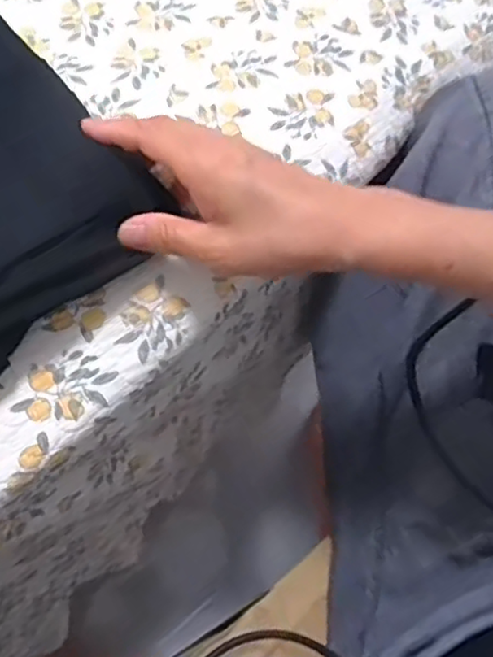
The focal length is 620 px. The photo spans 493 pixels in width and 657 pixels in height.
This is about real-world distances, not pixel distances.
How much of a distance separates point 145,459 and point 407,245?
26.0 centimetres

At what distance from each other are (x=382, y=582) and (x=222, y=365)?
17.7 centimetres

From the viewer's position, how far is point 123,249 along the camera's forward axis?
13.06 inches

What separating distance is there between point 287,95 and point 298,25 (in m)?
0.066

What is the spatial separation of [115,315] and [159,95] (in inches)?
6.36

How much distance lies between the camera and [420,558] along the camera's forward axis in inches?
18.26

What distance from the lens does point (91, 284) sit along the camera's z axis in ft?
1.064

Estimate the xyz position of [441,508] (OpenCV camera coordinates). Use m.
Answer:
(0.122, 0.112, 0.456)

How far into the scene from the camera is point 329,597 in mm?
511

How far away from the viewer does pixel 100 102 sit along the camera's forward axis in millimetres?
395

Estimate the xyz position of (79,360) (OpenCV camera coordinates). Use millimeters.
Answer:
(-93, 15, 337)

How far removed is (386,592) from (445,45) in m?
0.390

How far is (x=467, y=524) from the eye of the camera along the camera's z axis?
1.458ft

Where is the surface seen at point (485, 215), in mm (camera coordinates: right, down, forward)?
(115, -59, 324)

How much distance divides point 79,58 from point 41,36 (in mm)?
35

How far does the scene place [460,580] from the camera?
446 mm

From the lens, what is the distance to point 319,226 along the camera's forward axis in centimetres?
30.6

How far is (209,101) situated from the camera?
15.95 inches
